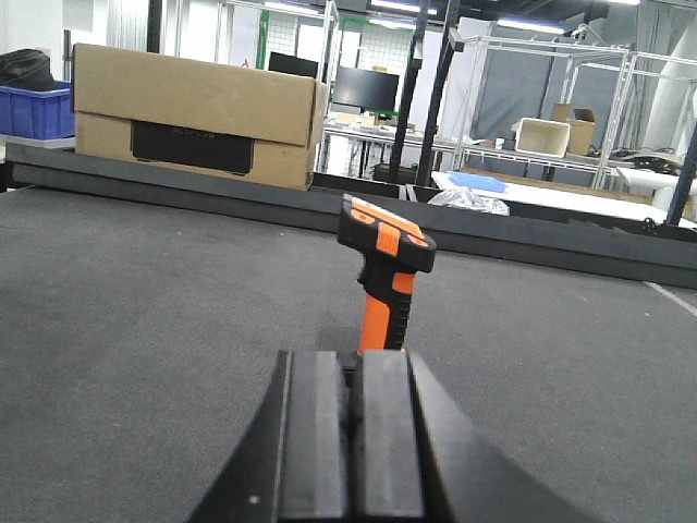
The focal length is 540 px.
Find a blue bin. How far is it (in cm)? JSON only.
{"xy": [37, 114], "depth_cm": 174.5}
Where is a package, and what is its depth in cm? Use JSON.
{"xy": [245, 124], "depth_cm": 108.8}
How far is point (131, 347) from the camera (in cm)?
55.1
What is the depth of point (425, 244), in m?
0.493
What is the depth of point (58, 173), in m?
1.113
